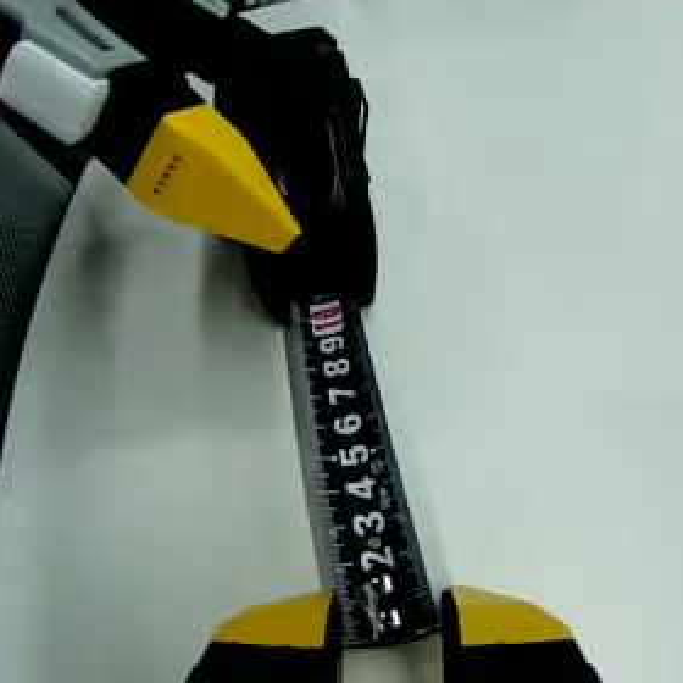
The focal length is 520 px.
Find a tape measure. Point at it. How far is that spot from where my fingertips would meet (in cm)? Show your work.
Where the fingertips would meet: pixel (412, 585), depth ≈ 12.5 cm
Tape measure: pixel (364, 528), depth ≈ 12.7 cm
Forward = object depth − fingertip depth = 12.7 − 12.5 = 0.2 cm
Right of the fingertips ≈ -1.2 cm
Down from the fingertips ≈ -1.6 cm
Total distance = √(forward² + right² + down²) = √(0.2² + (-1.2)² + (-1.6)²) = 2.0 cm
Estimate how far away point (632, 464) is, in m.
0.147
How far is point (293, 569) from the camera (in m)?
0.135
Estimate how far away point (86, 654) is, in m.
0.117
